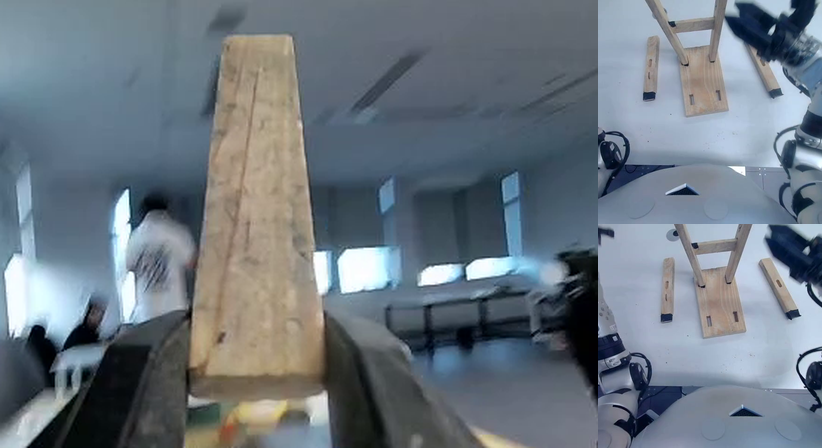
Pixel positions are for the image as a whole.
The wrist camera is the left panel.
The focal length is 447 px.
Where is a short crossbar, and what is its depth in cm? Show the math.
Position in the image: (257, 186)
Opposite edges: (204, 217), (312, 217)
Size in pixels = 312 - 204 = 108 px
Actual size: about 2.8 cm
Distance from the camera = focal length * actual size / size in pixels = 447 * 2.8 / 108 = 11.6 cm
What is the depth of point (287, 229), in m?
0.112
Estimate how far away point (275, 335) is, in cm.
9.7
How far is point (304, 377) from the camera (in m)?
0.091
